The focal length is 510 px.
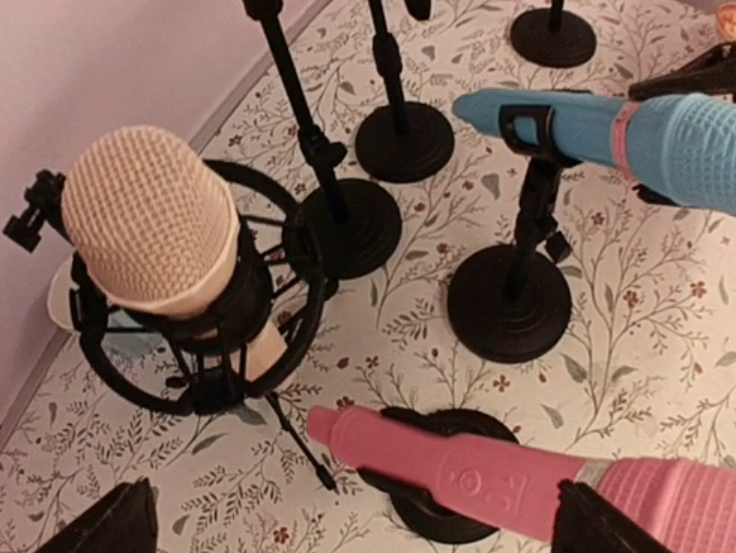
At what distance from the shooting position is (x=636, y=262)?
447 millimetres

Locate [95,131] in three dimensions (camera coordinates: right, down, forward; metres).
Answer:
(-0.304, -0.160, 0.501)

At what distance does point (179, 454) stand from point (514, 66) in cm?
57.6

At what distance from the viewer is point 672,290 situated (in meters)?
0.427

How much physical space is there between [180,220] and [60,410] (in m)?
0.487

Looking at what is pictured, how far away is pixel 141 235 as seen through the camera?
122mm

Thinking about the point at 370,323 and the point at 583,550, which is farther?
the point at 370,323

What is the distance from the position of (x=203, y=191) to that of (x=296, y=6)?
2.308ft

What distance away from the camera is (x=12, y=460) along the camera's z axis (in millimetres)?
464

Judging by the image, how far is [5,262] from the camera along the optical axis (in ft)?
1.487

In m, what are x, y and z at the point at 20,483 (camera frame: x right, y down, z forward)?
(-0.386, 0.236, 0.451)

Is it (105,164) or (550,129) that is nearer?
(105,164)

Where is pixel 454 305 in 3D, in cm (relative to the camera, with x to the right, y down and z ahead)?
(7.6, 2.6, 45.0)

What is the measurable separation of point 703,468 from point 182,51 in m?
0.641

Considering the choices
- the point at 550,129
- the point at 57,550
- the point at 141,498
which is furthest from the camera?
the point at 550,129

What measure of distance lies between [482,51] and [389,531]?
1.824 ft

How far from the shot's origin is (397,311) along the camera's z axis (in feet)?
1.544

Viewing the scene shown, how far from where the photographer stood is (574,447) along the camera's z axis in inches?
15.27

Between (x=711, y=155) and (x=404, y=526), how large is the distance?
13.79 inches

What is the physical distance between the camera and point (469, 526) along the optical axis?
0.365 meters

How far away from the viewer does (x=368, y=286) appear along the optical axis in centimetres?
48.7

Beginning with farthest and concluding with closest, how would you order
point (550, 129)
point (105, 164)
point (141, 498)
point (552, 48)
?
1. point (552, 48)
2. point (550, 129)
3. point (105, 164)
4. point (141, 498)
